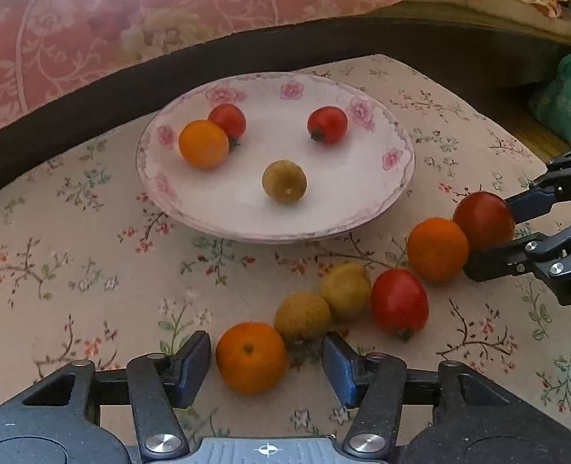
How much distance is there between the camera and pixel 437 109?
1.026 feet

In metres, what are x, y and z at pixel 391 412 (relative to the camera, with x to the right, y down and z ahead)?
(0.024, 0.040, 0.068)

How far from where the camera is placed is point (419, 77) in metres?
0.356

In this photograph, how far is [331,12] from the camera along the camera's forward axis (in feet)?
1.052

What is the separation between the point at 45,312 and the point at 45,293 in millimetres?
14

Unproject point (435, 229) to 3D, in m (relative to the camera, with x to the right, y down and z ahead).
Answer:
(0.082, -0.003, 0.178)

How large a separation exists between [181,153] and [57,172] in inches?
4.93

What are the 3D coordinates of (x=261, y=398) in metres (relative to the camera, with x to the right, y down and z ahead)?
(-0.011, 0.076, 0.145)

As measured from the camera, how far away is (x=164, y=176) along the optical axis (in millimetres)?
209

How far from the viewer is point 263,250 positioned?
20.1 centimetres

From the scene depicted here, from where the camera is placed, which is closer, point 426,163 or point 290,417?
point 290,417

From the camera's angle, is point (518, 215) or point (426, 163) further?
point (426, 163)

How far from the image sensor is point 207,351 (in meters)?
0.138

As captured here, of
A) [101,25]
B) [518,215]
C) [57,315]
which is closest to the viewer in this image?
[57,315]

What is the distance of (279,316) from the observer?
0.155 m

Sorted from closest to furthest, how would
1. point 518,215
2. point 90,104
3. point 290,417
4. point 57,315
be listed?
1. point 290,417
2. point 57,315
3. point 518,215
4. point 90,104

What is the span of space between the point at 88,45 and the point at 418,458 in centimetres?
32.3

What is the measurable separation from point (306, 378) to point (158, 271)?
0.332 ft

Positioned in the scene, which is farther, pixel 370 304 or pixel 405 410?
pixel 370 304

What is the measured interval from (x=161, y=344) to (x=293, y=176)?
119 millimetres

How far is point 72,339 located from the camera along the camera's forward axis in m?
0.155

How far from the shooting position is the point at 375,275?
0.192m

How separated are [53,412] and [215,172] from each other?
0.192 metres
